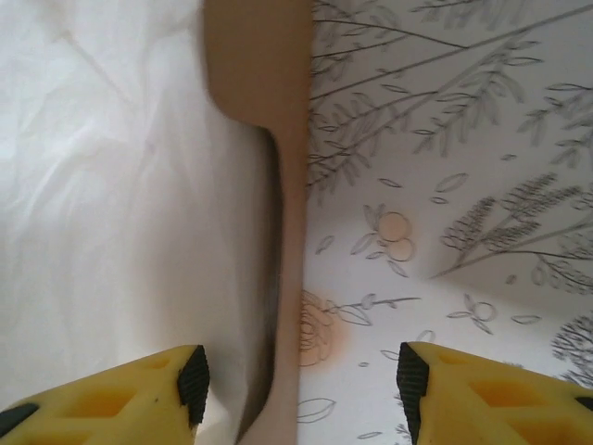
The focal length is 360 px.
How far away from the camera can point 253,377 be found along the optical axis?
9.5cm

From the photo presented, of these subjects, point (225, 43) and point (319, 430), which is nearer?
point (225, 43)

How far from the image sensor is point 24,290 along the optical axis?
0.136 m

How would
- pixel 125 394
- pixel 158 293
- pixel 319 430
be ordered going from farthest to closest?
pixel 319 430, pixel 158 293, pixel 125 394

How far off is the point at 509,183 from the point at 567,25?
42 mm

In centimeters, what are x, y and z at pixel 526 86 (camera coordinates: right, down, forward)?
(6.2, -3.7, 9.8)

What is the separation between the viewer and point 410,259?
0.116 meters

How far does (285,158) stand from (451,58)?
5.7cm

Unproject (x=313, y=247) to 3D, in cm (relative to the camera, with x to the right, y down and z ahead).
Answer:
(0.5, 0.9, 12.9)

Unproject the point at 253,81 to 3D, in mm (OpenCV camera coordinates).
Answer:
(-11, -34, 88)

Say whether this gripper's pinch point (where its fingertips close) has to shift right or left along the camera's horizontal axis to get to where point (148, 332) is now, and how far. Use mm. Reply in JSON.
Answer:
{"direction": "left", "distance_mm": 42}

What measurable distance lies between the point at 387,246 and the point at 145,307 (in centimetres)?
7.5

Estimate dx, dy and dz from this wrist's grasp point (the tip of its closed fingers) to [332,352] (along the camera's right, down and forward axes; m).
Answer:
(0.011, 0.011, 0.037)

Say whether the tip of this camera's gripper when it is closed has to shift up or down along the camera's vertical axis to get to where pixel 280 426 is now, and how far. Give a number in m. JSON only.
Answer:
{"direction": "down", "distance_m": 0.032}

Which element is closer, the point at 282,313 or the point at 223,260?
the point at 223,260

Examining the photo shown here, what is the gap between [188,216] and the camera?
82 millimetres

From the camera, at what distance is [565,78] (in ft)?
0.309

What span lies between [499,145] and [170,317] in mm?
101

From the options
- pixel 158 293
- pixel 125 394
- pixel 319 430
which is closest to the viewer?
pixel 125 394

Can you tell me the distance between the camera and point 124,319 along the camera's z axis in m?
0.102

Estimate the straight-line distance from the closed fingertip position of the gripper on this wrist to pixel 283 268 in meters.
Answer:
0.028

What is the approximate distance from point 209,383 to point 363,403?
62mm

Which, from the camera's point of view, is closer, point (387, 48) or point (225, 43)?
point (225, 43)

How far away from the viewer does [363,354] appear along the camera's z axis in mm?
125

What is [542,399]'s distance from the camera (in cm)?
6.3

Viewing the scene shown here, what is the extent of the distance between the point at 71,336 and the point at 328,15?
138 millimetres

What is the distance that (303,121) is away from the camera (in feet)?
0.390
